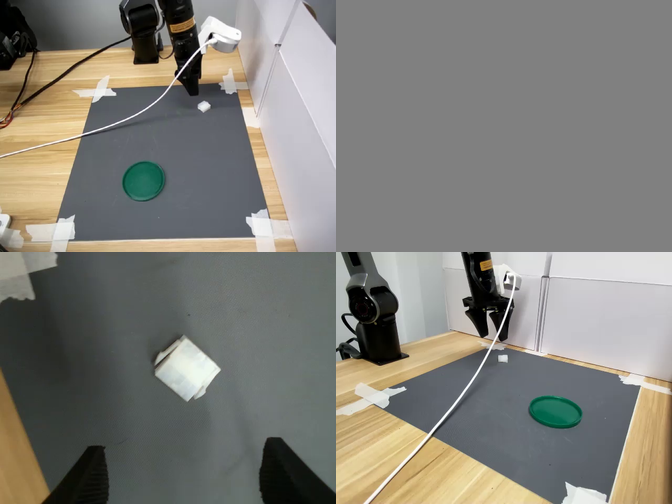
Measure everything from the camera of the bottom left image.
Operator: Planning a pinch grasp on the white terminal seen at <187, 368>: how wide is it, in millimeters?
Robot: 29 mm
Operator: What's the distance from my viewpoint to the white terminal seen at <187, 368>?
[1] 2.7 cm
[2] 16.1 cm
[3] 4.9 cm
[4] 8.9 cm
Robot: 2
